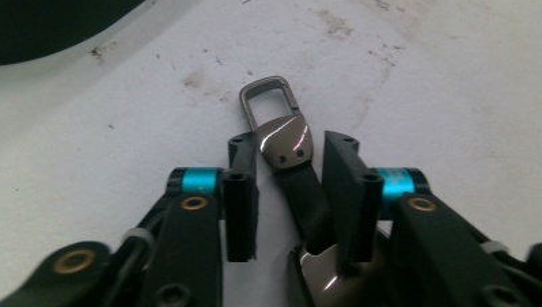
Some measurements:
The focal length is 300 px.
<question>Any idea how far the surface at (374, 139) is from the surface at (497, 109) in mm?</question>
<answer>That's roughly 58mm.</answer>
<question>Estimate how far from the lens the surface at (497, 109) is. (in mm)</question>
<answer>Maybe 129mm.</answer>
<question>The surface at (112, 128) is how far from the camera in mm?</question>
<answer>I'd say 121mm.</answer>
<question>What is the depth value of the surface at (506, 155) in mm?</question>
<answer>The depth is 119mm.</answer>
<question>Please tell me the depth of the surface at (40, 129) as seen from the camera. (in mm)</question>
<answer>It's roughly 120mm from the lens.</answer>
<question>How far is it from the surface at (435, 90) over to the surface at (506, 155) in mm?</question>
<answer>Best guess: 38mm.</answer>
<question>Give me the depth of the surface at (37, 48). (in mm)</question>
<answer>The depth is 132mm.</answer>
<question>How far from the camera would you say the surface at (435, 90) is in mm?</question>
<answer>Its depth is about 133mm.</answer>
